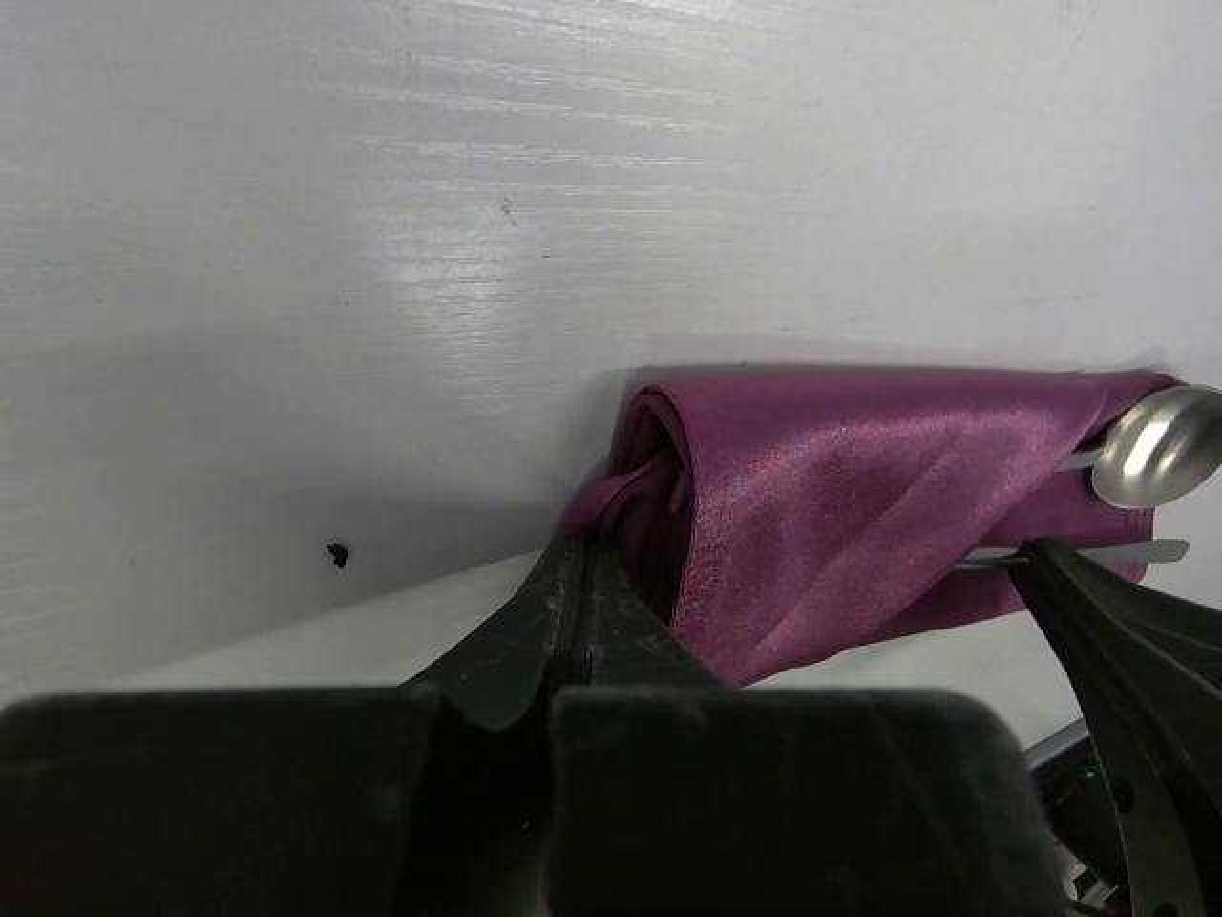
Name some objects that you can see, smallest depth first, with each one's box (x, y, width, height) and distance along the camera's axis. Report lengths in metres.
metal spoon: [1058, 386, 164, 122]; 0.244 m
metal spoon: [955, 539, 235, 30]; 0.294 m

